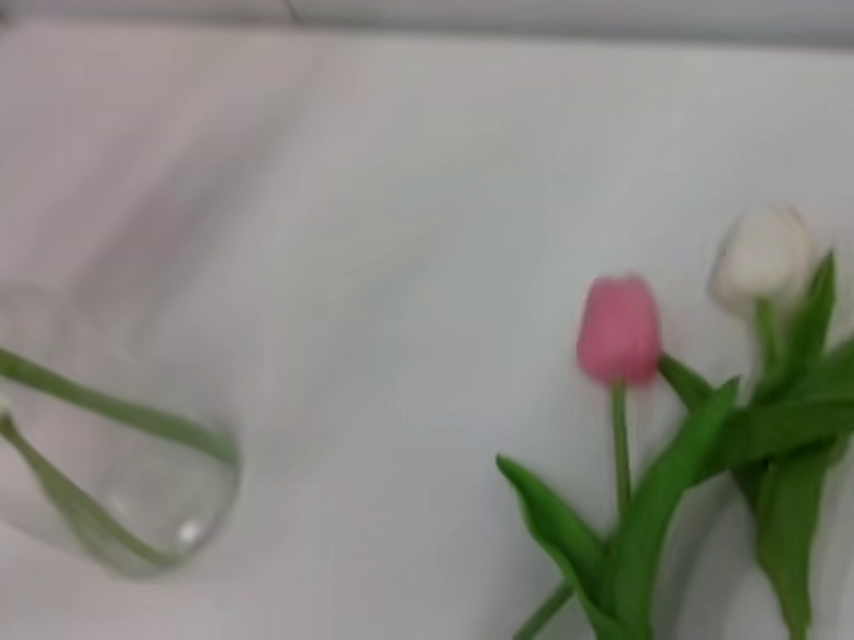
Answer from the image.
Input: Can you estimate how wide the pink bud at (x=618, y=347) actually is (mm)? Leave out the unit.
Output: 29
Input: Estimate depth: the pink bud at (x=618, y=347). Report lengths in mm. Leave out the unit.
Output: 312
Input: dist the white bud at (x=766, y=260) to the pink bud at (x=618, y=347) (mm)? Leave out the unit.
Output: 63
